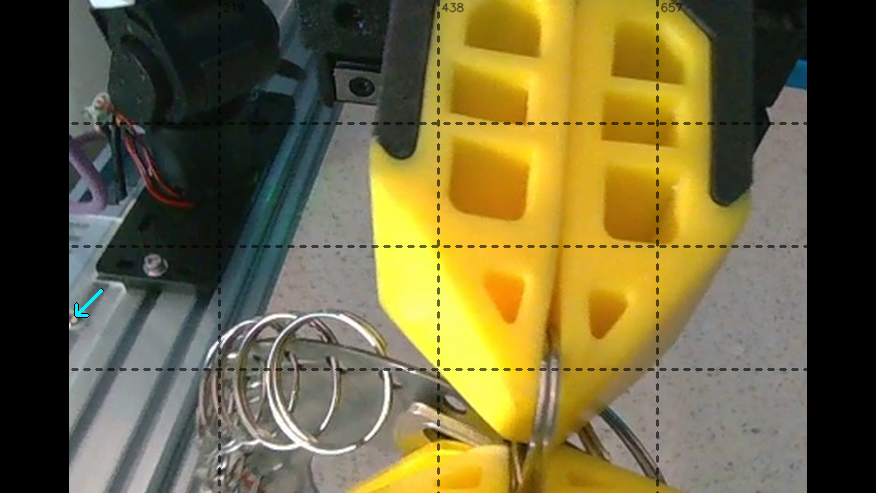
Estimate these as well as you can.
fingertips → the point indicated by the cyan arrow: 15 in
